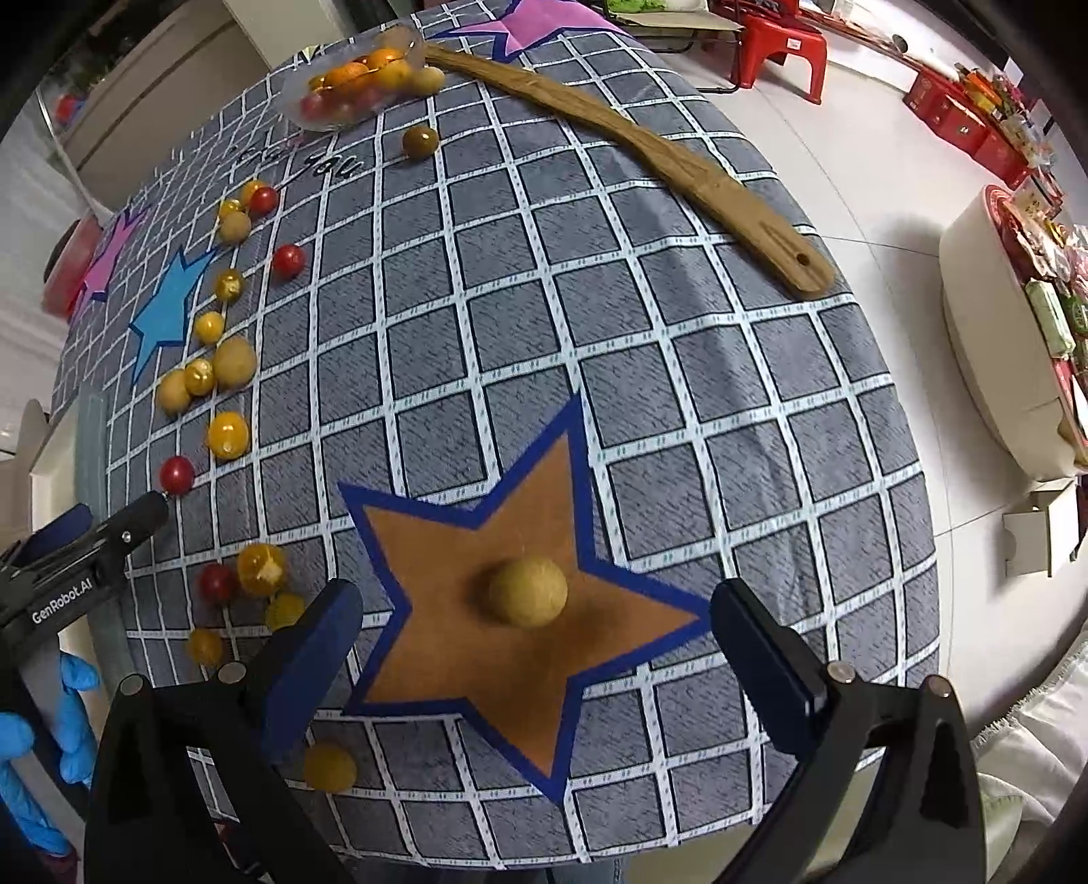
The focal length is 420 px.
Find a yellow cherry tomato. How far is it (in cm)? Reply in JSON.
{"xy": [228, 431], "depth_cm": 16.5}
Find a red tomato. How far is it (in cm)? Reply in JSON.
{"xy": [289, 259], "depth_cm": 18.2}
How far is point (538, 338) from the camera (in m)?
0.168
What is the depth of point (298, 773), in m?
0.143
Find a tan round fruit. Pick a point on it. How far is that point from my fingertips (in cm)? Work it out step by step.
Where the fingertips would meet: pixel (538, 578), depth ≈ 12.9 cm
Tan round fruit: pixel (527, 593), depth ≈ 13.6 cm
Ahead = object depth - fingertip depth = 13.6 - 12.9 = 0.7 cm
Right of the fingertips ≈ -0.4 cm
Down from the fingertips ≈ 0.8 cm
Distance = sqrt(ahead^2 + right^2 + down^2) = sqrt(0.7^2 + (-0.4)^2 + 0.8^2) = 1.1 cm
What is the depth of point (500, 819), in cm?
13.1
